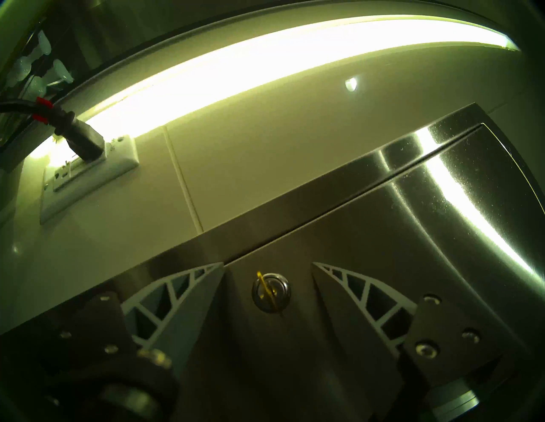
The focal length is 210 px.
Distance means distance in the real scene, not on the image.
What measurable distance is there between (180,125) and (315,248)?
0.161m

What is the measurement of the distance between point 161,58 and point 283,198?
0.543 ft

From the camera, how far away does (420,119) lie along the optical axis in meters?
0.167

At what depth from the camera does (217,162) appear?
16.3 centimetres

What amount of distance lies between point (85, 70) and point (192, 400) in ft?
0.832

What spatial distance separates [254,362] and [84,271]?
13.8 centimetres

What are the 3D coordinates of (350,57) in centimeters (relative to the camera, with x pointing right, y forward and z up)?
(9.2, 21.1, 17.3)

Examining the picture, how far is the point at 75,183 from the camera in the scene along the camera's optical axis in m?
0.160

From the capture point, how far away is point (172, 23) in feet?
0.461

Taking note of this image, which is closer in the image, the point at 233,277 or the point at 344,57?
the point at 233,277

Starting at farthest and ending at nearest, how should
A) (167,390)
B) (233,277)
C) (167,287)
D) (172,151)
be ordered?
(172,151) > (233,277) > (167,287) > (167,390)

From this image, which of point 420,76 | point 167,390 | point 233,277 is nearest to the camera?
point 167,390

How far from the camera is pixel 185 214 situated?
0.146 metres

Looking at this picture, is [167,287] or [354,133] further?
[354,133]

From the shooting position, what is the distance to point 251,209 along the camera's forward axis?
0.143 m

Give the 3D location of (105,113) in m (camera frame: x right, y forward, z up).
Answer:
(-0.186, 0.205, 0.110)

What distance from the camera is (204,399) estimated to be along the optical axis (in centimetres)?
9.6

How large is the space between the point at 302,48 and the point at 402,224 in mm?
215

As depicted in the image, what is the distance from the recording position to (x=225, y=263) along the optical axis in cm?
12.6

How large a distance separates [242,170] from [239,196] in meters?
0.023

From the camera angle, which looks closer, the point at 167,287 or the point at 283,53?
the point at 167,287

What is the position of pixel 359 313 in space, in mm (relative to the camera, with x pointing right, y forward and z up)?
(33, 71, -38)

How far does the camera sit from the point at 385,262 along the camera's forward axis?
0.118m
